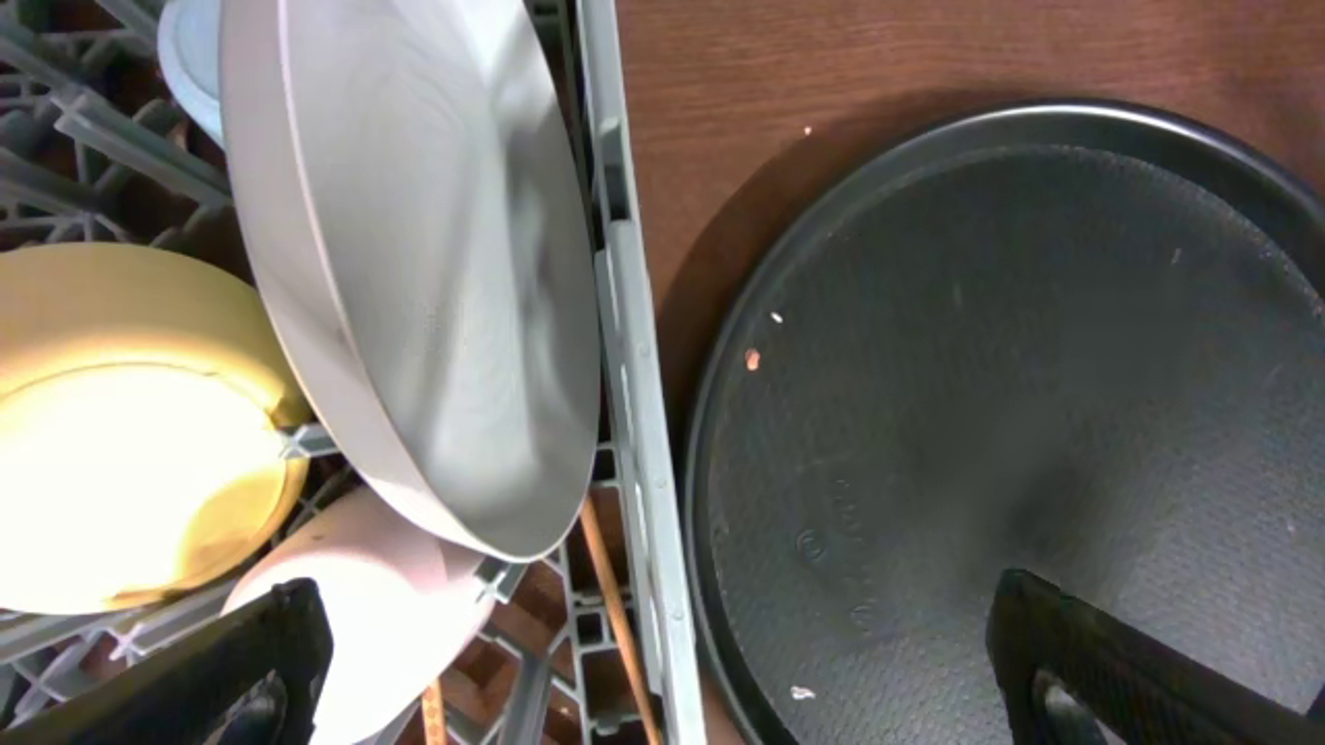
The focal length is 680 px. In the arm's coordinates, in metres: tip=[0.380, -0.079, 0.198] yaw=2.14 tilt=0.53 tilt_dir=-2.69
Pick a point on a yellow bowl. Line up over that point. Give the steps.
Yellow bowl: pixel (125, 456)
Spot straight below the gripper: (636, 512)
Gap right in the picture ≈ -0.148 m
Gap up in the picture ≈ 0.015 m
Picture right, in the arm's axes = (cos(yaw), sin(yaw)) = (cos(2.14), sin(2.14)) = (-0.539, 0.842)
Picture up, in the arm's axes = (-sin(yaw), cos(yaw)) = (-0.842, -0.539)
Move = gap right × picture right + gap up × picture up = -0.148 × (-0.539, 0.842) + 0.015 × (-0.842, -0.539) = (0.067, -0.133) m
Target = tip + move = (0.380, -0.079) + (0.067, -0.133) = (0.447, -0.212) m
Distance to move = √(0.067² + (-0.133)²) = 0.149 m
Lined up already (within 0.02 m)? 0.149 ≥ 0.02, so no
